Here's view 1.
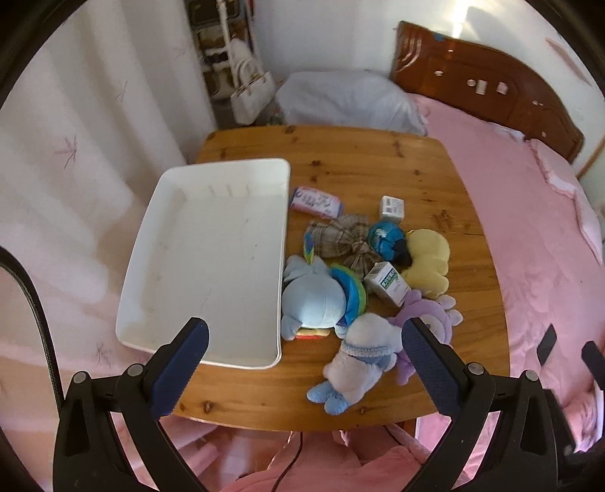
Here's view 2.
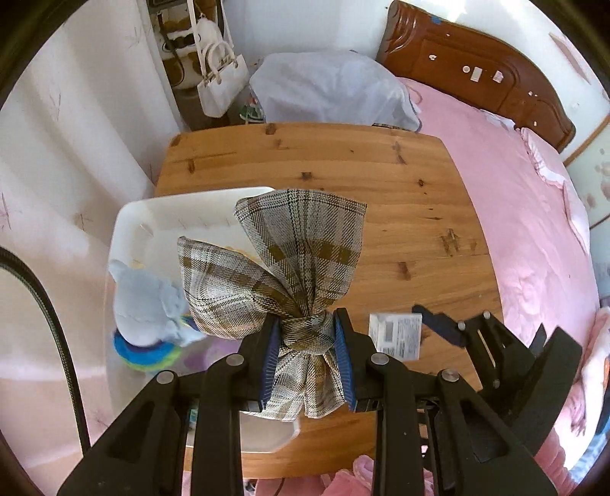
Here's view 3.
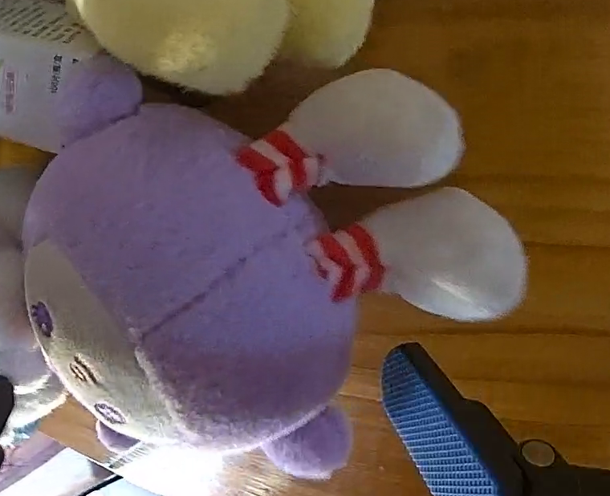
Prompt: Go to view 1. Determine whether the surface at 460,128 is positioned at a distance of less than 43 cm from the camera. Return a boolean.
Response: False

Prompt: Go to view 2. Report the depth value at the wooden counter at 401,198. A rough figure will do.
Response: 41 cm.

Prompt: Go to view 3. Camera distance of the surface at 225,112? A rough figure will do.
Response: I'd estimate 15 cm.

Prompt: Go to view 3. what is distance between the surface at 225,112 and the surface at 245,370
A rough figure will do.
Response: My estimate is 8 cm.

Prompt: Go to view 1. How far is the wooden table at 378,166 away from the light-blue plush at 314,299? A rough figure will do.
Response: Roughly 36 cm.

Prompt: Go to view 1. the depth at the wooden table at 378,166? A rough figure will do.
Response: About 48 cm from the camera.

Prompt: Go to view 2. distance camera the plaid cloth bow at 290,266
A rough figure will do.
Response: 11 cm from the camera.

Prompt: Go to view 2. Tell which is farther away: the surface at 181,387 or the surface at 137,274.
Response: The farther one is the surface at 137,274.

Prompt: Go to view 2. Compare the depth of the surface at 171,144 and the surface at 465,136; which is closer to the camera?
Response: Pretty sure it's the surface at 171,144.

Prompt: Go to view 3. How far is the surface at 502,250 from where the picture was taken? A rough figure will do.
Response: That's 11 cm.

